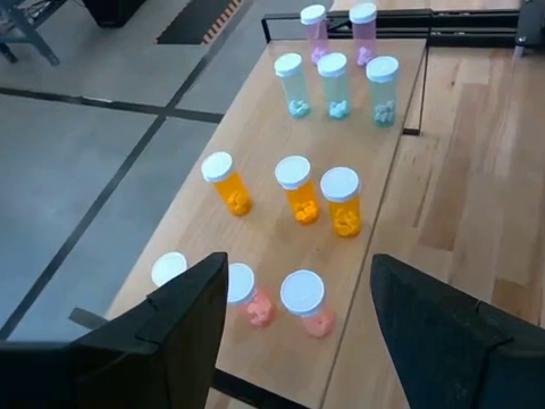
What's the distance to the shelf at (249, 240) from the camera position? I need it in meters.
Answer:
0.32
How far is the point at (148, 71) from where the picture was taken? I need it in meters.
Answer:
2.56
Where along the depth axis is the point at (68, 142), counting from the camera? I need it in meters.
Answer:
2.33
Depth to the point at (489, 19), please. I need it in meters.
Answer:
0.60
How much distance separates the camera from the point at (443, 150)? I need it in meters.
Answer:
0.50
Note to self: check how much farther the point at (77, 138) is from the camera than the point at (142, 285). I need it in meters.
Answer:
2.00
is the camera less than 0.8 m away from the point at (108, 214)
Answer yes or no.
Answer:
no
